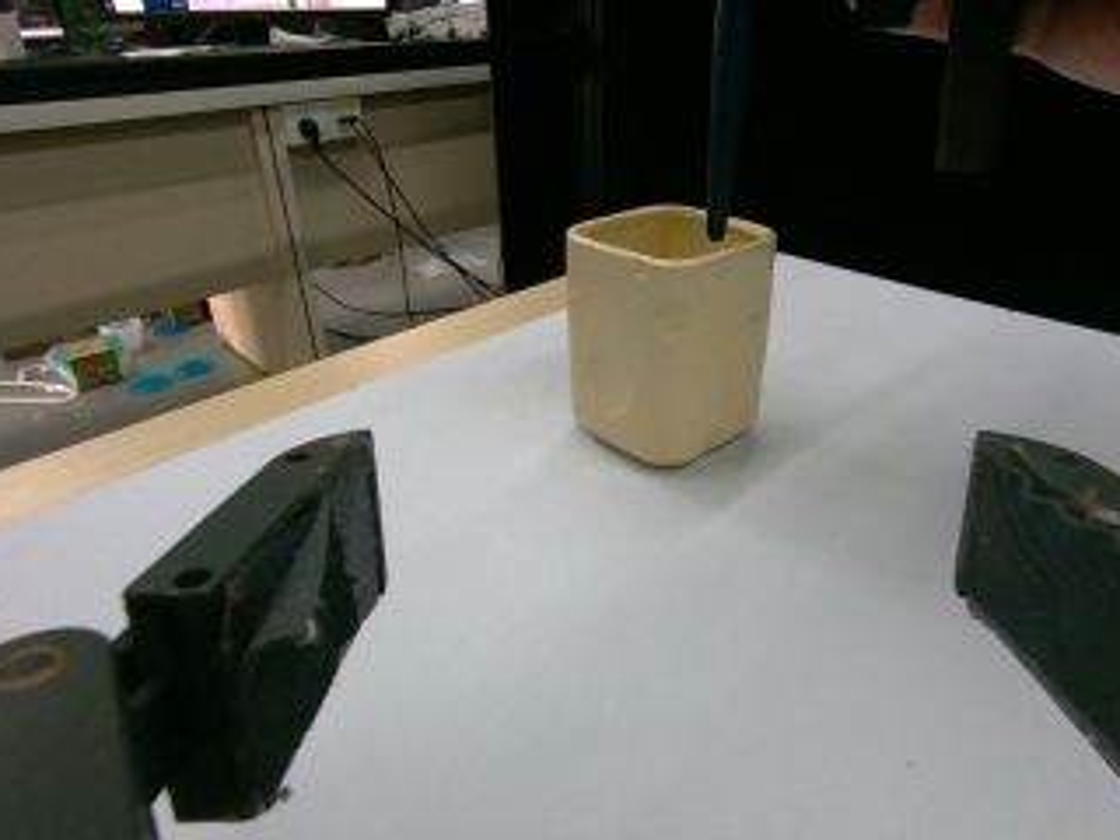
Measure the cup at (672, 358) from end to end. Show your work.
True size ≈ 13.8 cm
Opposite edges: (672, 204), (672, 463)
Size in pixels = 463 - 204 = 259 px
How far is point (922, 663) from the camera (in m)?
0.276
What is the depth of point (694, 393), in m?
0.363
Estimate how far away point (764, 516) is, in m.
0.353
